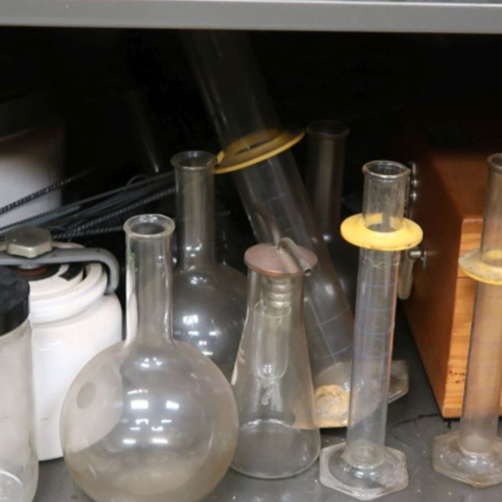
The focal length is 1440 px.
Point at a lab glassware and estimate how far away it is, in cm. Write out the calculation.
Location: (375, 337)
Endpoints: (362, 499), (386, 161)
Span in pixels = √((386 − 362)² + (499 − 161)²) = 339 px
Actual span ≈ 21.6 cm
Distance = focal length × actual span / span in pixels = 1440 × 21.6 / 339 = 91.8 cm
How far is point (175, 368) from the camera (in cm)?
89.9
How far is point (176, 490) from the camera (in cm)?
89.9
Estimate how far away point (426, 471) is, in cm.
96.6
